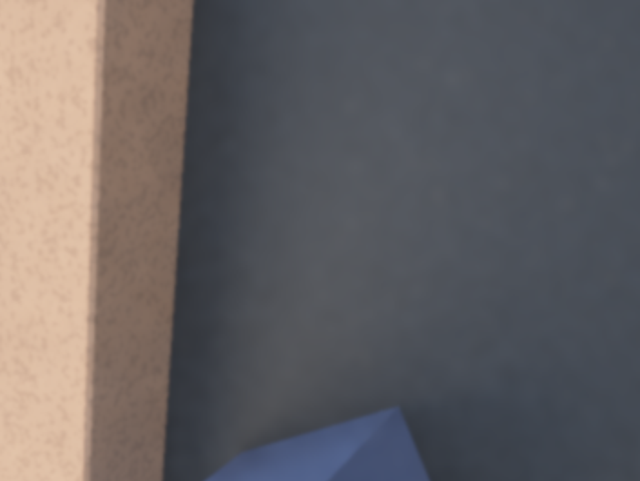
Determine whether pixel (359, 418) is positioned at a distance of less than 10 in from the camera. (Y/N) Answer: Y.
Quick one: pixel (225, 253) nearer the lens than pixel (530, 227)? (Y/N) Answer: N.
Compute the depth difference, pixel (278, 155) minus pixel (613, 11). (Unit: inches) Answer: 1.0 in.
Pixel (142, 195) is how far from the camera (inches)? Answer: 5.3 in.
What's the camera depth reading for pixel (399, 438) (inches)? Answer: 5.1 in.
Pixel (613, 11) and pixel (399, 438): distance (inches)? Answer: 2.9 in.
